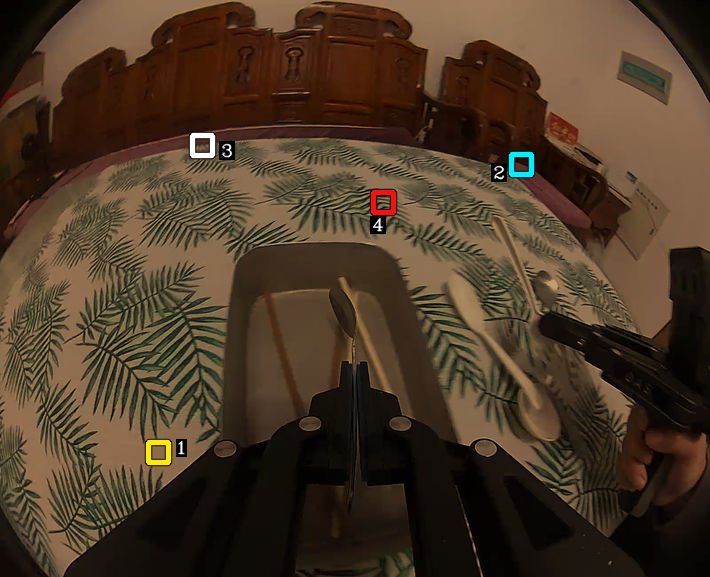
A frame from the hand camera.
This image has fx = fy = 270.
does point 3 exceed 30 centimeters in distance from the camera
yes
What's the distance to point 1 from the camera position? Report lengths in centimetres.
13.4 centimeters
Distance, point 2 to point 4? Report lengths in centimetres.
132.7 centimeters
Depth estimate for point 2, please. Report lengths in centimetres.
115.9 centimeters
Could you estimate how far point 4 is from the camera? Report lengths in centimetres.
37.4 centimeters
